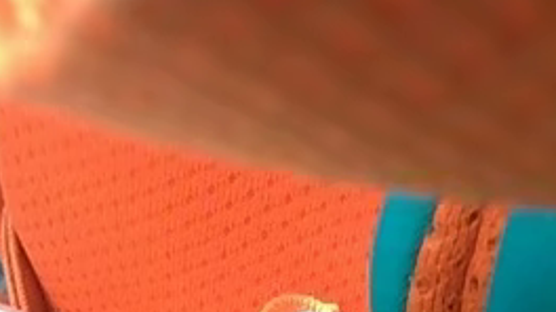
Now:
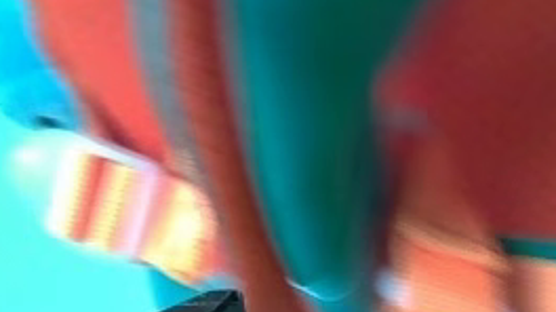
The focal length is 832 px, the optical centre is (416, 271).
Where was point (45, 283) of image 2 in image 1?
out of view
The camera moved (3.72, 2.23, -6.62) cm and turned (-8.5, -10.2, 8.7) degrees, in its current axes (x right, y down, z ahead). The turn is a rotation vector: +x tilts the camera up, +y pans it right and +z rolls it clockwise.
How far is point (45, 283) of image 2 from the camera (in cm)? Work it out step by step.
In image 1: out of view, so can't triangulate
Estimated depth ~ 31.2 cm
